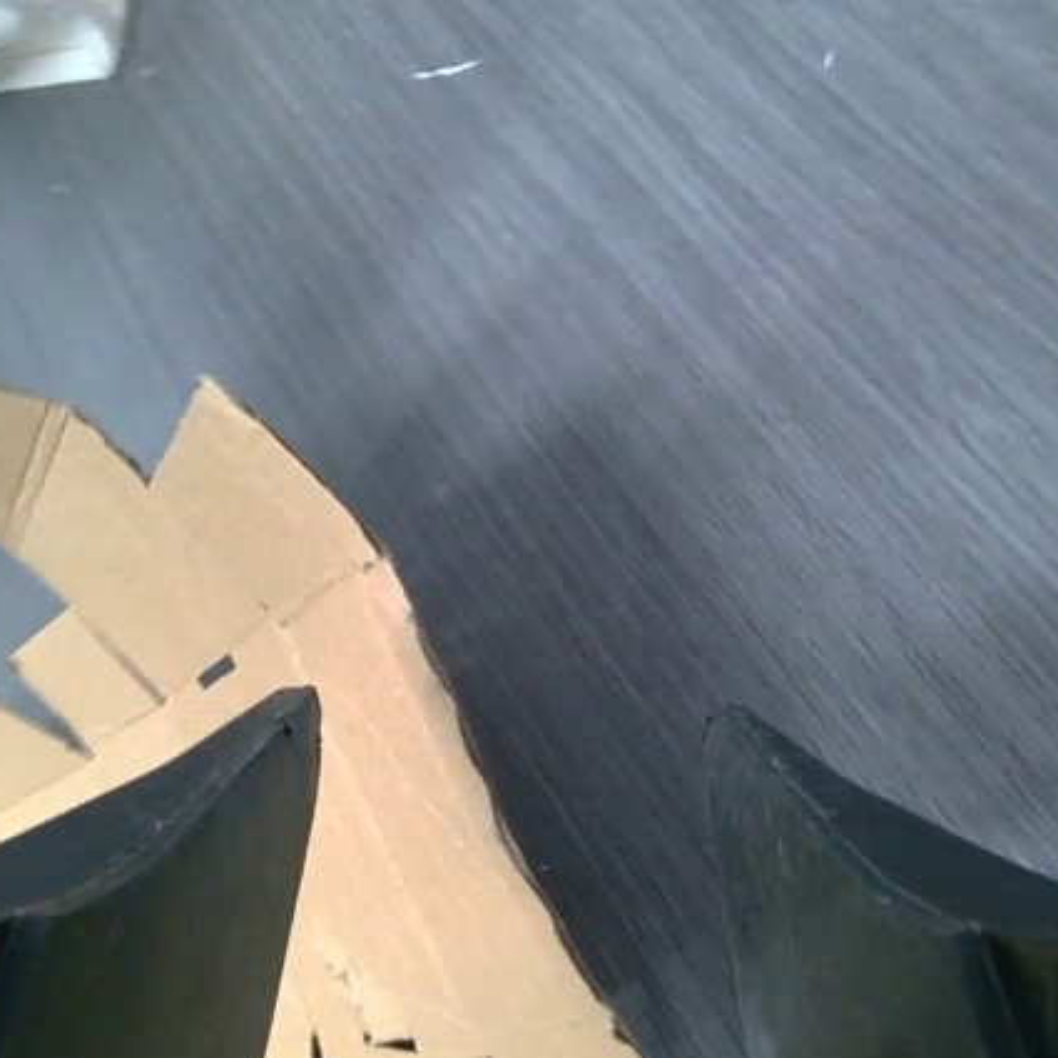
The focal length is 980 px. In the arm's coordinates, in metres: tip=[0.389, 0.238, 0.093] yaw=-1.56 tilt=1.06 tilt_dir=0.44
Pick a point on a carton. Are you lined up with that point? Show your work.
Carton: pixel (220, 583)
Going straight down, the gripper lands at: (728, 692)
Gap right in the image ≈ -0.093 m
Gap up in the image ≈ 0.024 m
Image right, in the arm's axes = (cos(yaw), sin(yaw)) = (cos(-1.56), sin(-1.56)) = (0.011, -1.000)
Image up, in the arm's axes = (-sin(yaw), cos(yaw)) = (1.000, 0.011)
Move = gap right · image right + gap up · image up = -0.093 · (0.011, -1.000) + 0.024 · (1.000, 0.011) = (0.023, 0.093) m
New position = tip + move = (0.389, 0.238) + (0.023, 0.093) = (0.412, 0.331) m
Length of the move = √(0.023² + 0.093²) = 0.096 m
Lined up (within 0.02 m)? 0.096 ≥ 0.02, so no
